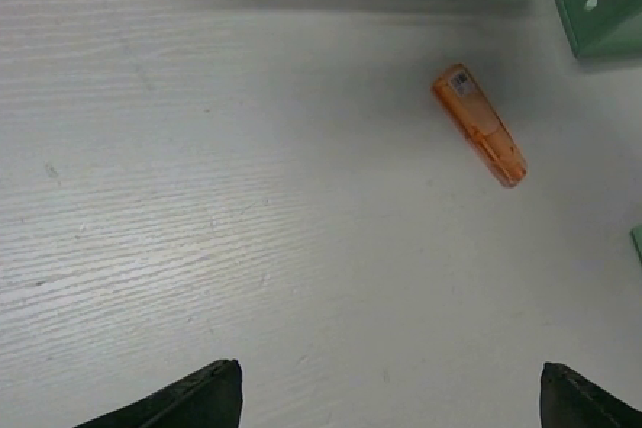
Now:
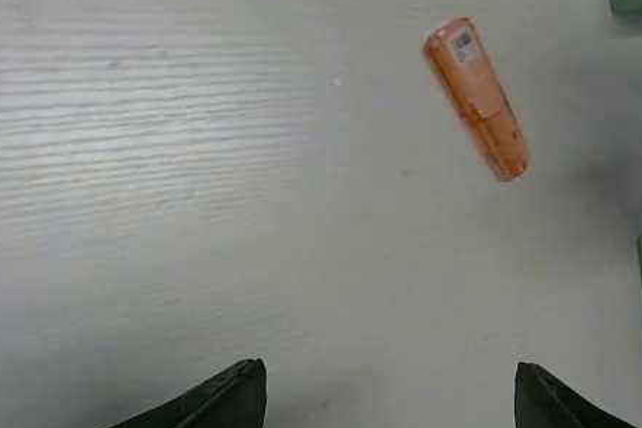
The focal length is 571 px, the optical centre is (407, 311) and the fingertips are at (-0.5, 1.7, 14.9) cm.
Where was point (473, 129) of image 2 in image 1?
[477, 146]
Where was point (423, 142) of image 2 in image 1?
[439, 159]
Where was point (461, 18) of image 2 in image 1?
[457, 64]
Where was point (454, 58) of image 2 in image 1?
[455, 92]
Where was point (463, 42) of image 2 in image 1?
[460, 80]
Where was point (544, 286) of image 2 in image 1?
[555, 274]
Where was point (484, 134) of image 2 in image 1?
[487, 149]
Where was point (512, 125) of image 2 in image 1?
[509, 141]
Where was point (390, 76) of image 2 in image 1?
[407, 110]
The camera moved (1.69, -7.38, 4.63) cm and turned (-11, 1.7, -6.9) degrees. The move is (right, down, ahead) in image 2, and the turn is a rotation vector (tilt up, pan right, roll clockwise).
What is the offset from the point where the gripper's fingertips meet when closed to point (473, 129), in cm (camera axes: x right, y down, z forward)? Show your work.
In image 1: (477, 146)
Lens distortion: small
Corrected for the turn = (477, 146) rotated by (11, -1.7, 6.9) degrees = (492, 29)
Shift in y = 29 - 129 = -100 px
Pixels from centre = 29 - 311 = -282 px
Depth = (focal length * move down - pixels from centre * move ahead) / shift = (571 * (-7.38) - (-282) * 4.63) / (-100) = (-4213.98 - (-1305.66)) / (-100) = -2908.32 / (-100) = 29.1 cm
Right of the camera = (x - centre x) * depth / focal length = (473 - 407) * 29.1 / 571 = 3.4 cm
Down from the camera = (y - centre y) * depth / focal length = (129 - 311) * 29.1 / 571 = -9.3 cm
Offset = (right, down, depth) - fingertips = (3.4, -9.3, 29.1) - (-0.5, 1.7, 14.9) = (3.9, -11.0, 14.2) cm
Is that point where the fingertips would close? no
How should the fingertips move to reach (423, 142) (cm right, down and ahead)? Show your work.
In image 1: (439, 159)
Lens distortion: small
Corrected for the turn = (439, 159) rotated by (11, -1.7, 6.9) degrees = (450, 39)
Shift in y = 39 - 142 = -103 px
Pixels from centre = 39 - 311 = -272 px
Depth = (focal length * move down - pixels from centre * move ahead) / shift = (571 * (-7.38) - (-272) * 4.63) / (-103) = (-4213.98 - (-1259.36)) / (-103) = -2954.62 / (-103) = 28.7 cm
Right of the camera = (x - centre x) * depth / focal length = (423 - 407) * 28.7 / 571 = 0.8 cm
Down from the camera = (y - centre y) * depth / focal length = (142 - 311) * 28.7 / 571 = -8.5 cm
Offset = (right, down, depth) - fingertips = (0.8, -8.5, 28.7) - (-0.5, 1.7, 14.9) = (1.3, -10.2, 13.8) cm
Is that point where the fingertips would close? no
